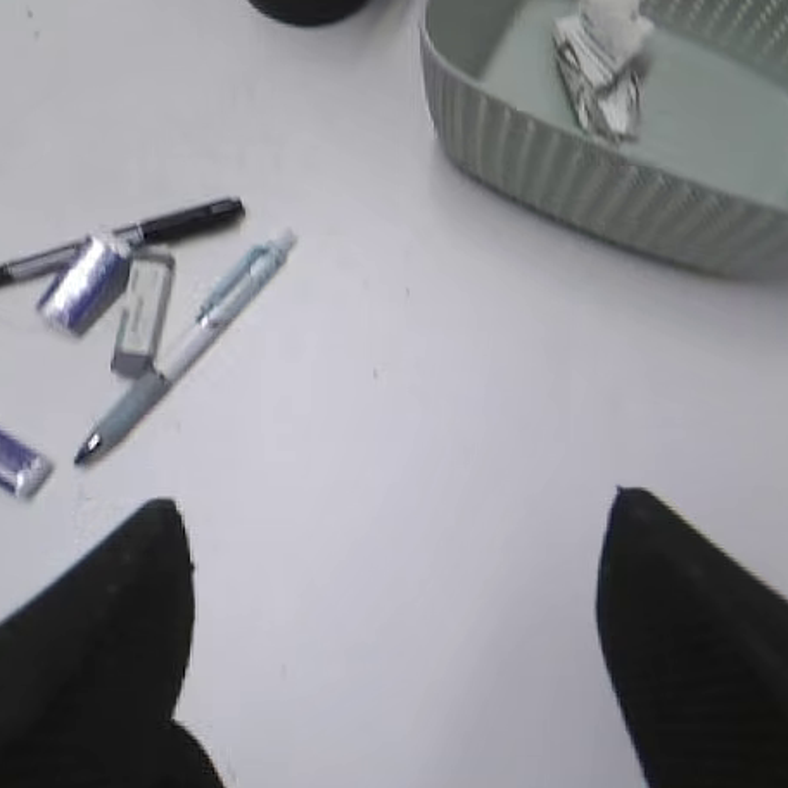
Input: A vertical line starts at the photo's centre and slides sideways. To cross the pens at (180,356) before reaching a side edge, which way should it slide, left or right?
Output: left
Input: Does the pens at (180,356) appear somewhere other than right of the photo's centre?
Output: yes
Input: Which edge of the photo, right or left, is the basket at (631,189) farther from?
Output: left
